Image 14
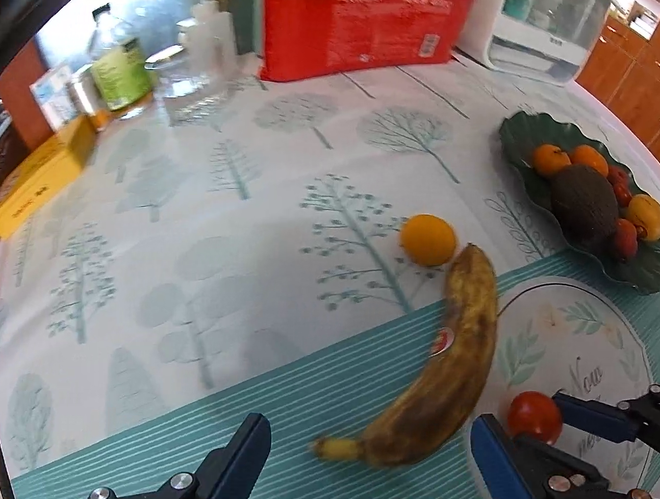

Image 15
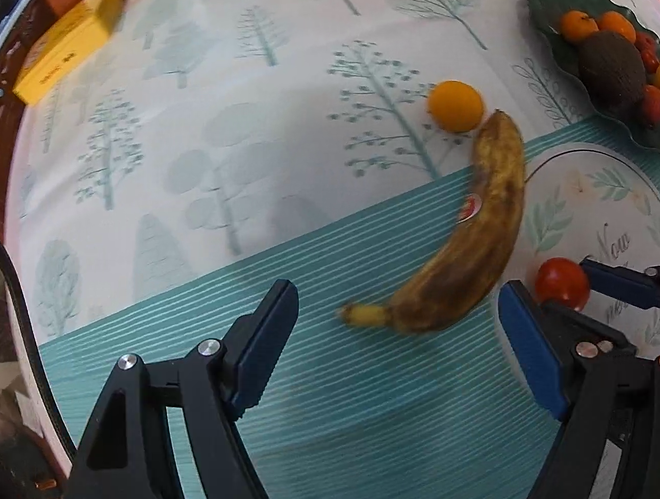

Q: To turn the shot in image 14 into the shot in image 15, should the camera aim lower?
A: yes
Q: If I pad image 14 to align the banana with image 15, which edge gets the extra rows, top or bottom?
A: bottom
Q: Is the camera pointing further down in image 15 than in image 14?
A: yes
